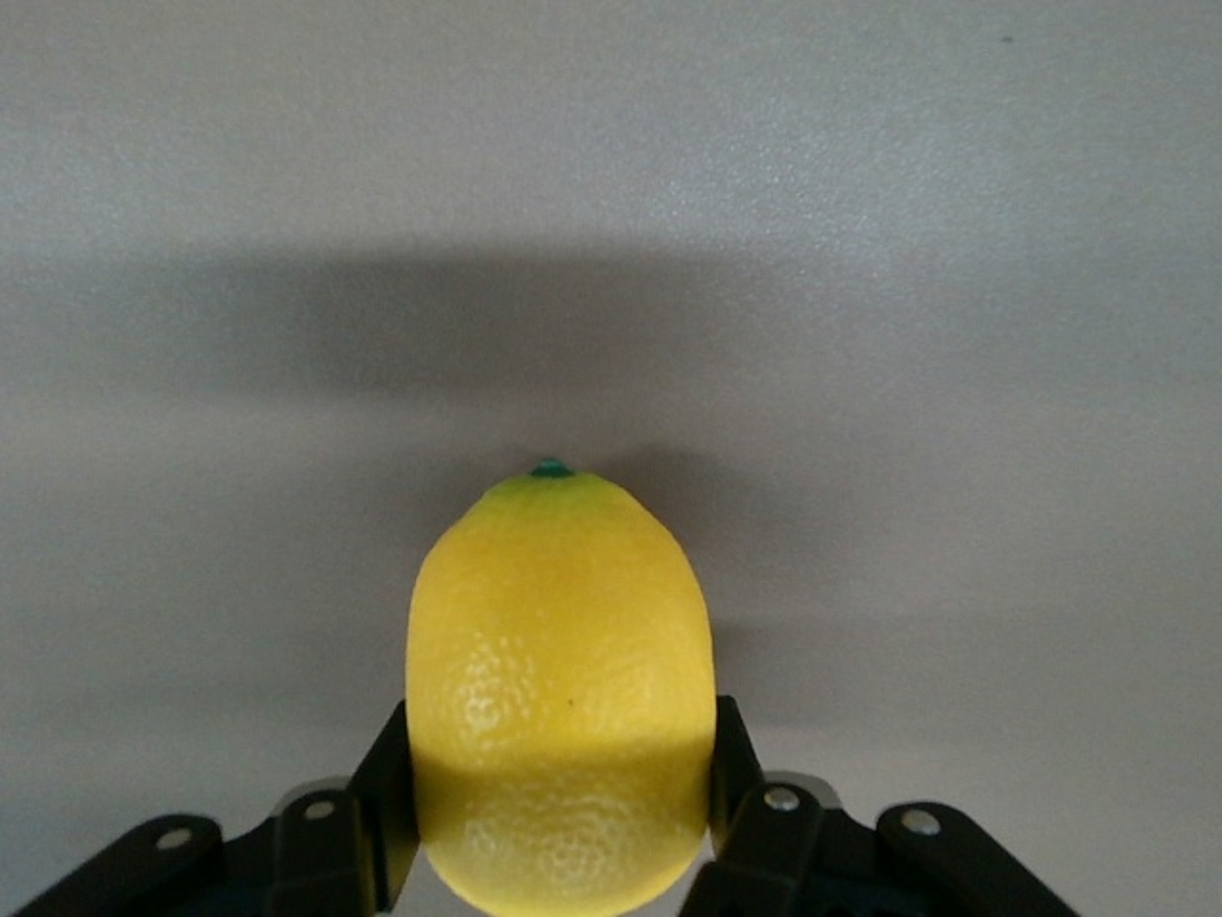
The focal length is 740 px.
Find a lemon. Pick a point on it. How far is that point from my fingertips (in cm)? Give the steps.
Where the fingertips would meet: pixel (567, 730), depth ≈ 16.4 cm
Lemon: pixel (562, 696), depth ≈ 12.2 cm
Ahead = object depth − fingertip depth = 12.2 − 16.4 = -4.2 cm
Right of the fingertips ≈ 0.2 cm
Down from the fingertips ≈ -2.1 cm
Total distance = √(ahead² + right² + down²) = √((-4.2)² + 0.2² + (-2.1)²) = 4.7 cm
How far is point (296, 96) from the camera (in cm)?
13.6
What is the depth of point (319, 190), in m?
0.141
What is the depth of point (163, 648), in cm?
17.1
